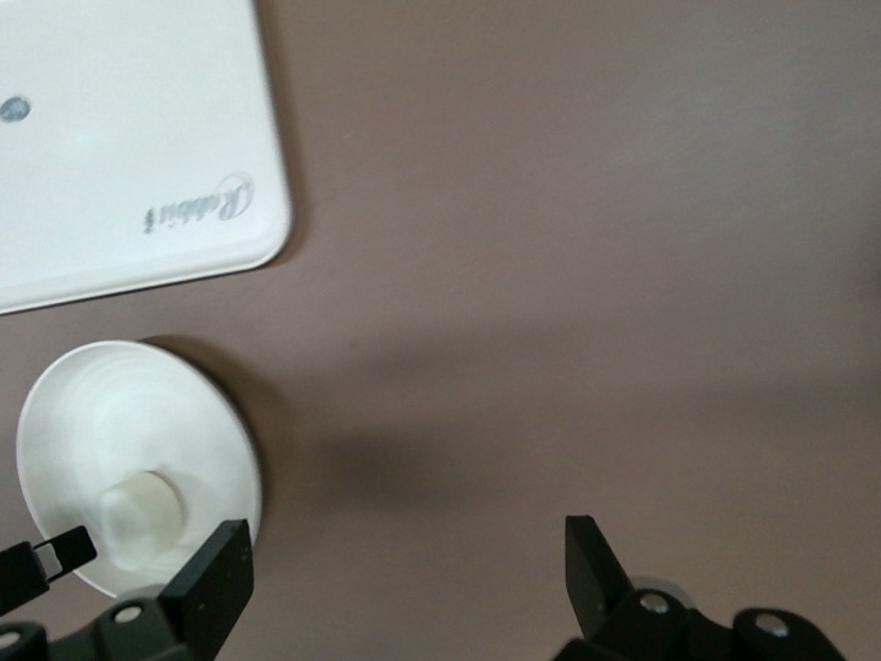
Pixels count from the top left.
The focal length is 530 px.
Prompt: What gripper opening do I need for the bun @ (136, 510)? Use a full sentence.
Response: The bun @ (136, 510) is approximately 63 millimeters in width.

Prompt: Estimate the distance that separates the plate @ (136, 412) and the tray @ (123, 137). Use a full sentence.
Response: The vector from the plate @ (136, 412) to the tray @ (123, 137) has a length of 190 millimeters.

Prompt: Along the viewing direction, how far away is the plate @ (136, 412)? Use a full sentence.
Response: The depth of the plate @ (136, 412) is 381 millimeters.

